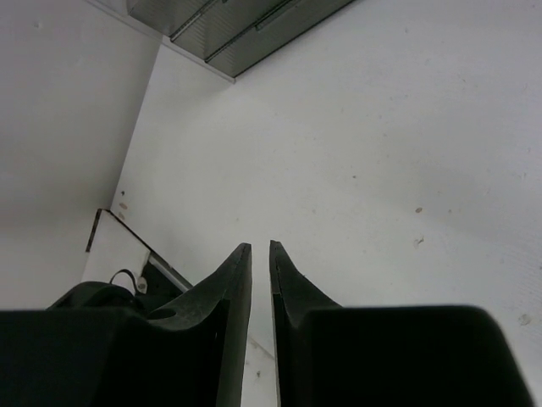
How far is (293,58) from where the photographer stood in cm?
40.0

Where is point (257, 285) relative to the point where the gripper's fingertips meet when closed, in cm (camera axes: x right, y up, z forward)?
(-1.2, -7.3, 24.4)

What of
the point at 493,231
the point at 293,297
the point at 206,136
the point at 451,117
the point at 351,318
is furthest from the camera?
the point at 206,136

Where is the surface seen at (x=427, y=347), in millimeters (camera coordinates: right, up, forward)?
(15, -13, 31)

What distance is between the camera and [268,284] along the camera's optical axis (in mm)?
382

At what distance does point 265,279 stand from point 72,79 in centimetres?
46.8

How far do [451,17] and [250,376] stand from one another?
16.36 inches

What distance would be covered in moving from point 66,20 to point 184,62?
18.9 cm

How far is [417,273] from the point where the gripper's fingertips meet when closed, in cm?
19.2

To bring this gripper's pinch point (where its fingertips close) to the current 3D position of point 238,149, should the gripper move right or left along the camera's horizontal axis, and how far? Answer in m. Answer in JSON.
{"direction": "left", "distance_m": 0.040}

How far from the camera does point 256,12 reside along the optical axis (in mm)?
348

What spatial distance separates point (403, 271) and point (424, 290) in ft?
0.074

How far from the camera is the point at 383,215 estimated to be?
31.0cm

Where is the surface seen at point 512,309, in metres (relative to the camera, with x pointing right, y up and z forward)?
(0.175, -0.075, 0.242)

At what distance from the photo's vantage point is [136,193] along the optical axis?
1.925 ft

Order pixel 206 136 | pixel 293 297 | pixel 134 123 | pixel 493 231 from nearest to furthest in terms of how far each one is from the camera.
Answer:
pixel 293 297, pixel 493 231, pixel 206 136, pixel 134 123

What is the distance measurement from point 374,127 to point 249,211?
17.7 centimetres

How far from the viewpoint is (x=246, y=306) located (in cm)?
13.0

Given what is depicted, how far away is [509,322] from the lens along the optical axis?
242mm

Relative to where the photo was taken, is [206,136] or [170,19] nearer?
[170,19]

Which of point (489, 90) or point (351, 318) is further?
point (489, 90)

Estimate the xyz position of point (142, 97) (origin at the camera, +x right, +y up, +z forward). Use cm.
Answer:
(-25.1, 20.8, 64.2)

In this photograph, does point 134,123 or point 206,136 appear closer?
point 206,136

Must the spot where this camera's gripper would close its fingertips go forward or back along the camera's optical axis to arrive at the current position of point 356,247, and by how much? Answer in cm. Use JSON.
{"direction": "forward", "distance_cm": 17.3}

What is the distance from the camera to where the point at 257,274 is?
395 mm

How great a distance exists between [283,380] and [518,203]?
0.261 m

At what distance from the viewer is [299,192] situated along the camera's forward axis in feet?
1.221
